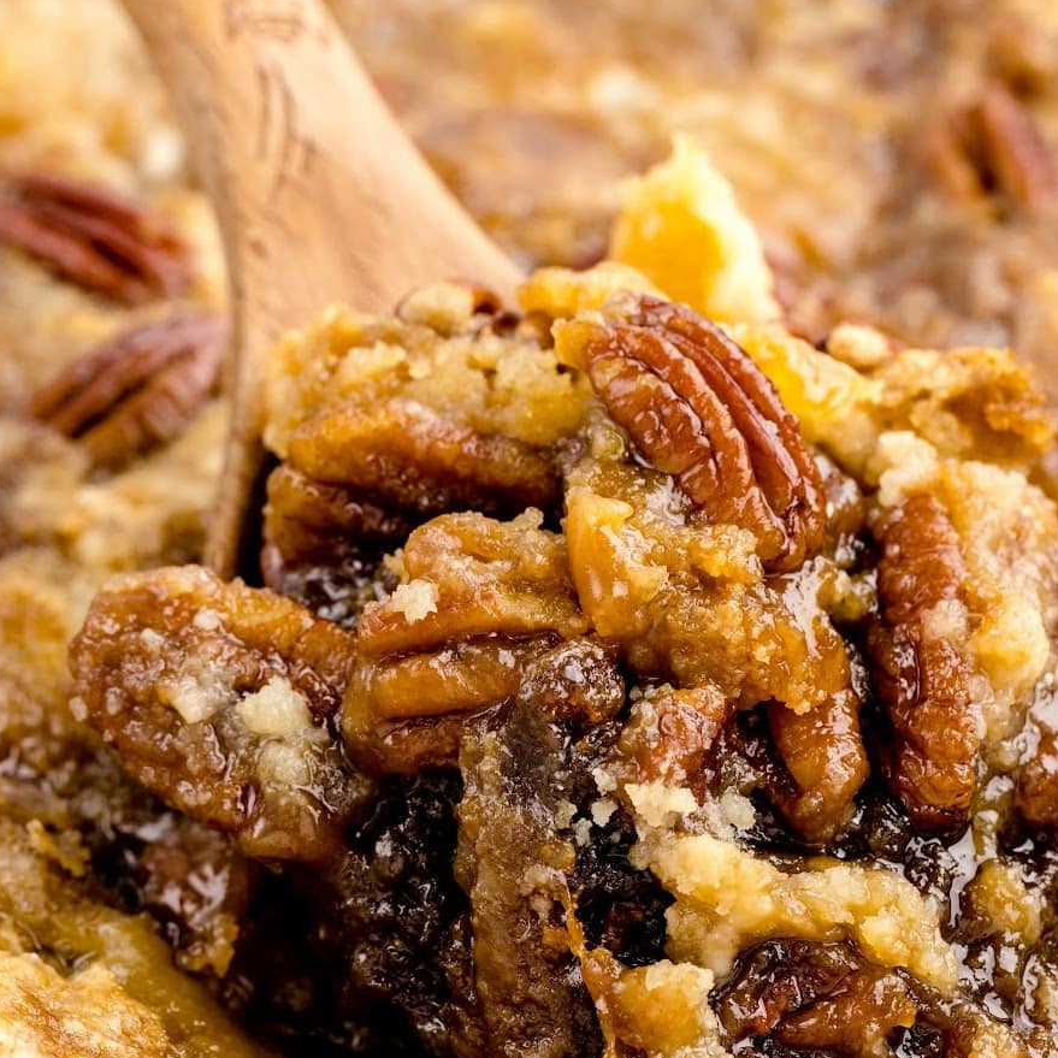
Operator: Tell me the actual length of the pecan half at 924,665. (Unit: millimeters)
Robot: around 30 mm
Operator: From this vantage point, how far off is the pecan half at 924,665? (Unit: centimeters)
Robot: Maybe 36.8 cm.
